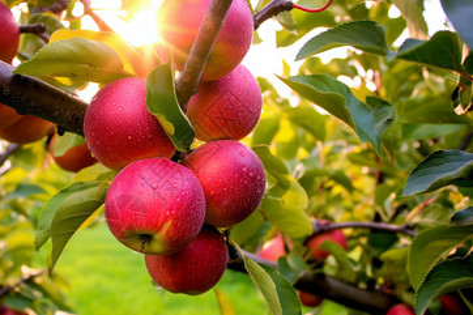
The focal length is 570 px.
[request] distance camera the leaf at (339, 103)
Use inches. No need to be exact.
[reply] Roughly 17 inches
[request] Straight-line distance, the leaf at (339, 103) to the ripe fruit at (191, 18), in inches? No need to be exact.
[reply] Roughly 5 inches
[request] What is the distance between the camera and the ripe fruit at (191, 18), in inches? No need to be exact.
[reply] Roughly 16 inches
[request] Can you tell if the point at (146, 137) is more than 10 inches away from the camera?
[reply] Yes
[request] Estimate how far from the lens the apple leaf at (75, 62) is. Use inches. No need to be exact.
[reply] Roughly 16 inches
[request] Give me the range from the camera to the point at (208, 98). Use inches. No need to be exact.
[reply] Roughly 18 inches
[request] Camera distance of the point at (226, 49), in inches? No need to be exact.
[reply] Roughly 16 inches
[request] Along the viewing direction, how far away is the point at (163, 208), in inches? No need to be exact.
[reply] Roughly 15 inches
